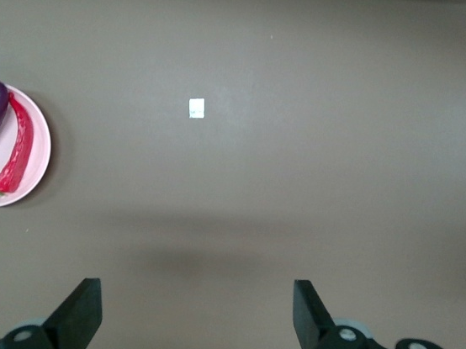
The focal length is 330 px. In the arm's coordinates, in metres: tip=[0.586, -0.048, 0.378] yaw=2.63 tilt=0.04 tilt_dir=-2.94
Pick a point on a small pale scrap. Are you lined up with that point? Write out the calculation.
Small pale scrap: pixel (196, 103)
Where the gripper would land: (206, 186)
Error right in the picture: about -0.015 m
Error up in the picture: about 0.139 m
Picture right, in the arm's axes = (cos(yaw), sin(yaw)) = (cos(2.63), sin(2.63)) = (-0.872, 0.490)
Picture up, in the arm's axes = (-sin(yaw), cos(yaw)) = (-0.490, -0.872)
Move = error right * picture right + error up * picture up = -0.015 * (-0.872, 0.490) + 0.139 * (-0.490, -0.872) = (-0.055, -0.129) m
New position = tip + move = (0.586, -0.048) + (-0.055, -0.129) = (0.531, -0.177) m
Length of the move = sqrt((-0.055)^2 + (-0.129)^2) = 0.140 m
Lined up (within 0.02 m)? 0.140 >= 0.02, so no
